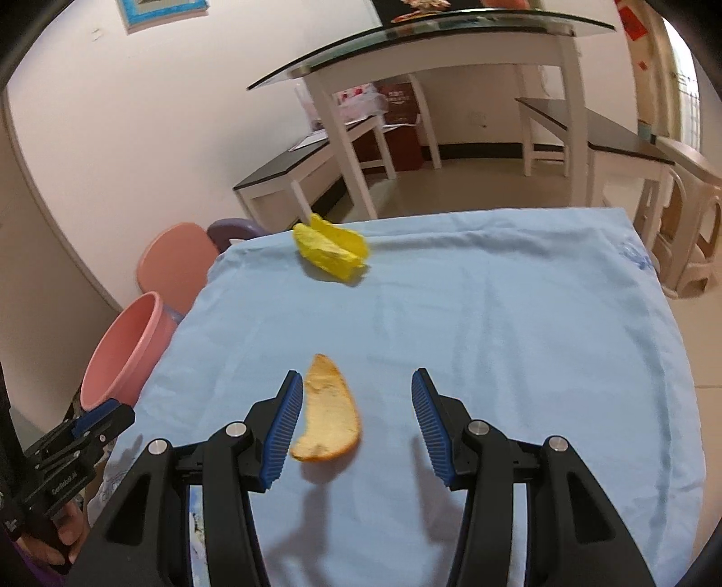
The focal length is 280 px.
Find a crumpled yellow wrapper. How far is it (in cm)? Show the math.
Location: (332, 251)
Edges: (319, 269), (340, 227)
Apparent size = sqrt((340 - 319)^2 + (269 - 227)^2) = 47 px
Physical size ≈ 4.7 cm
Distance from the camera = focal length * physical size / apparent size = 280 * 4.7 / 47 = 28.0 cm
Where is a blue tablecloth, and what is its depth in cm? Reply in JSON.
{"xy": [497, 339], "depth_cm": 17.2}
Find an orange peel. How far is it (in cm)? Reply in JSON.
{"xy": [327, 413], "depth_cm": 16.2}
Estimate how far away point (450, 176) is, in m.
1.417
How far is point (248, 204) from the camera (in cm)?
104.8
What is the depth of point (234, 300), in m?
0.306
